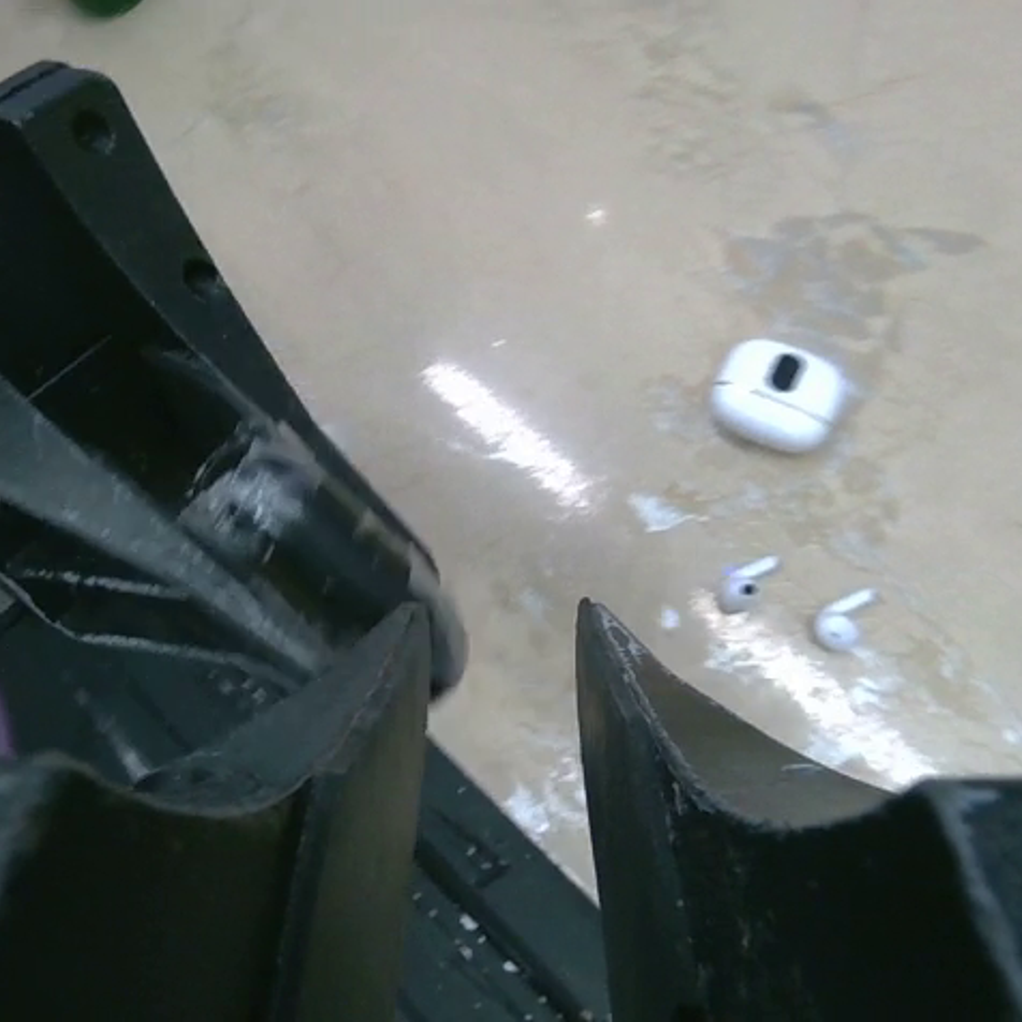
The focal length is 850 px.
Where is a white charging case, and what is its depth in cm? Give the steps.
Position in the image: (778, 398)
Endpoints: (717, 376), (837, 416)
Apparent size = √((837 − 717)² + (416 − 376)²) = 126 px
Real size ≈ 5.3 cm
Distance from the camera = focal length × real size / apparent size = 850 × 5.3 / 126 = 35.8 cm
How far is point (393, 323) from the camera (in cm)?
42.6
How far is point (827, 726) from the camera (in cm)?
34.4
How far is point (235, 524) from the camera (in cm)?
16.5
